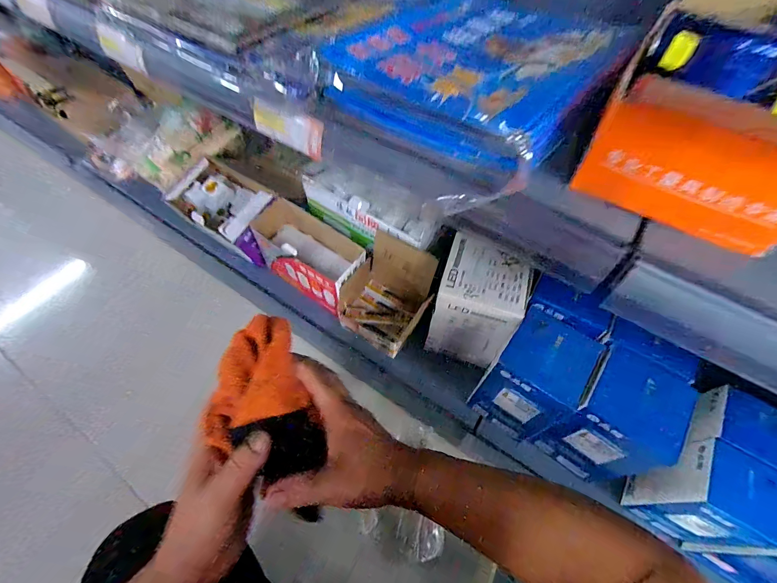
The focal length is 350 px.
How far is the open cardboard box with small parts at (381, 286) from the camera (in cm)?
63.8
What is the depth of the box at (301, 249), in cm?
67.7
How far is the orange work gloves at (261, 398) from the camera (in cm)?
27.5
